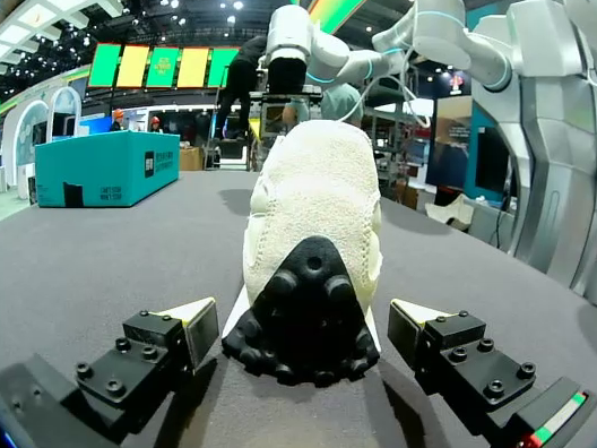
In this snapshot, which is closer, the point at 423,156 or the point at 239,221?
the point at 239,221

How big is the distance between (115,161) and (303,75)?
0.37 metres

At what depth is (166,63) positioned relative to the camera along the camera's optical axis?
3.90 metres

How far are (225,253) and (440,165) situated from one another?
4586mm

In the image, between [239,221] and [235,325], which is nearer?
[235,325]

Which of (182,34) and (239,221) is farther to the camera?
(182,34)

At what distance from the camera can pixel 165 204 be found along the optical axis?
1.347ft

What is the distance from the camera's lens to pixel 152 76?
3866 millimetres

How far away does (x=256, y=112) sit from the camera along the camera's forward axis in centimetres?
39.4

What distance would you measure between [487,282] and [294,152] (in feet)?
0.83

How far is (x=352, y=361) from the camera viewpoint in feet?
0.34

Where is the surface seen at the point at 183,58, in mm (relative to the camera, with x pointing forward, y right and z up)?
(3993, -2678, 3691)

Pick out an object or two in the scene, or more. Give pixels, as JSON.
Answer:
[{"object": "white-and-navy lace-up sneaker", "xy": [312, 208]}]

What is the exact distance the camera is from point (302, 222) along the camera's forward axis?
0.09 meters

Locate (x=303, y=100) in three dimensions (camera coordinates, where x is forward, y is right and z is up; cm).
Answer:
(39.6, 0.7, 22.5)

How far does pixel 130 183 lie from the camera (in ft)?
1.18

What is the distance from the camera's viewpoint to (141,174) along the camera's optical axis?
404mm

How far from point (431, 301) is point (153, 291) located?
0.23 metres
